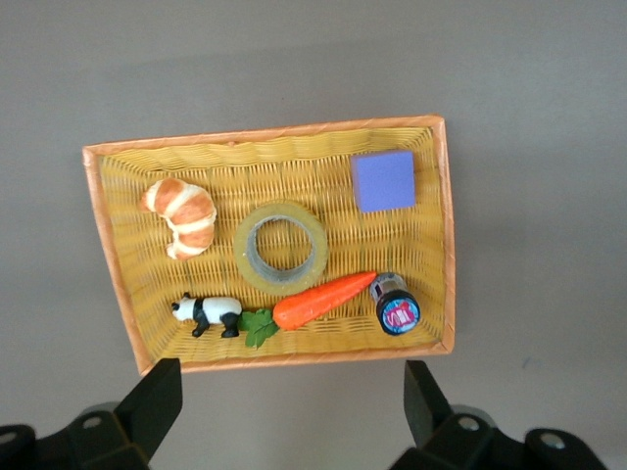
To move the croissant at (186, 206) farther from the middle of the picture, which way would it have to go, left or right? -> Left
Held at the same distance in front of a wrist camera, which would block more of the view, the tape at (275, 281) or the basket at (299, 164)? -> The basket
Reading the image from its top edge downward, does the croissant at (186, 206) come before the tape at (275, 281)? -> Yes
